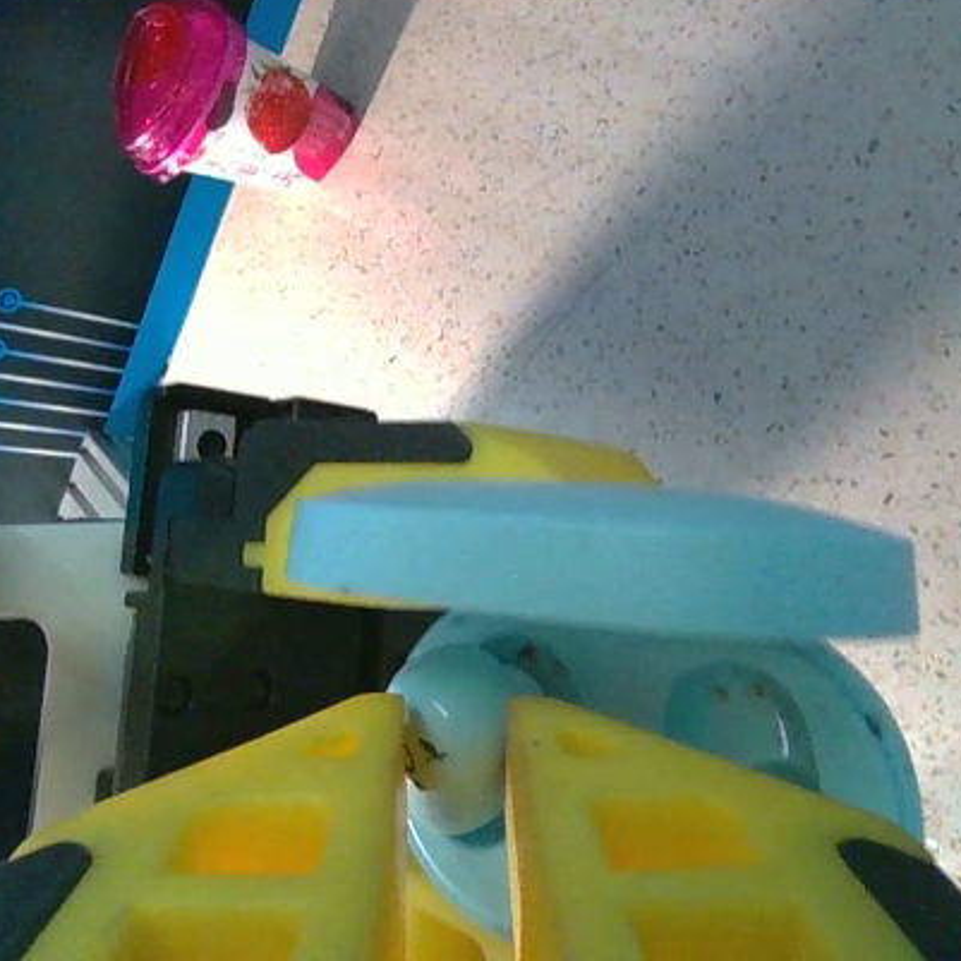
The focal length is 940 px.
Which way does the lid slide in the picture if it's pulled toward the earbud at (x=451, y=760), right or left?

left

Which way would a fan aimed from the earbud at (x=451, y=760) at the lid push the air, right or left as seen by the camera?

right

